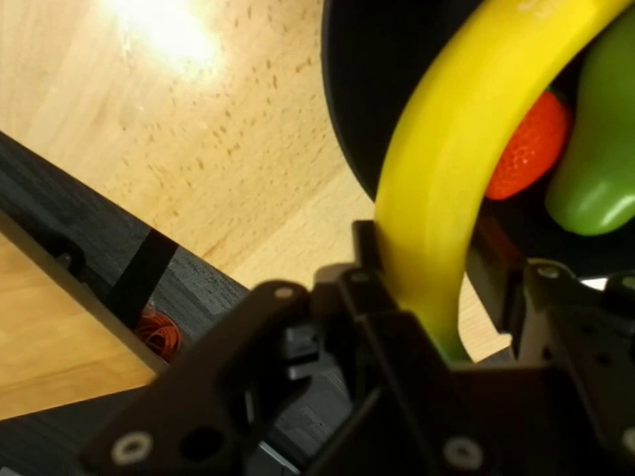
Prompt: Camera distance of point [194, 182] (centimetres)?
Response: 26.2 centimetres.

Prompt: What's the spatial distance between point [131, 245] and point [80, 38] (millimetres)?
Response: 1376 millimetres.

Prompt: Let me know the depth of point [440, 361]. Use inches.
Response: 3.3 inches.

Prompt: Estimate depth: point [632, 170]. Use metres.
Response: 0.157 metres.

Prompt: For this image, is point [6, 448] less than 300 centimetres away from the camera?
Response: Yes.

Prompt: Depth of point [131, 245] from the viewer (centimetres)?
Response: 151.7 centimetres.

